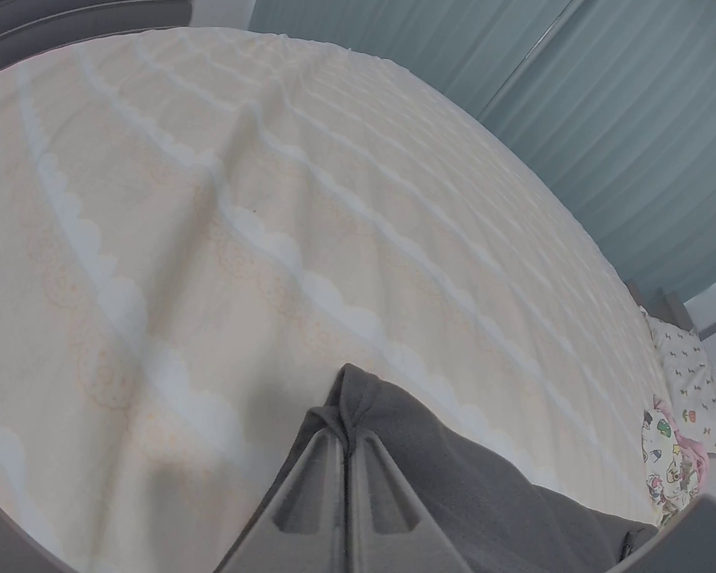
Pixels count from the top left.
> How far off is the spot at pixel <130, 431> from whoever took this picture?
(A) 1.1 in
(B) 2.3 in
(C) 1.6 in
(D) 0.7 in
(B)
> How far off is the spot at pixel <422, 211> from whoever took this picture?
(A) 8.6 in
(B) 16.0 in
(A)
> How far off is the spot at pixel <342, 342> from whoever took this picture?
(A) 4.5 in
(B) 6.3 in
(A)
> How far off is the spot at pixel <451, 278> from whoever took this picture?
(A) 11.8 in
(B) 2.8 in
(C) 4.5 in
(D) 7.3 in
(D)
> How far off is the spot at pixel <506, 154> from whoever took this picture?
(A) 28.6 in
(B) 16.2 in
(A)
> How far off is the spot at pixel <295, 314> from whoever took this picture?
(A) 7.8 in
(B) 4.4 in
(B)
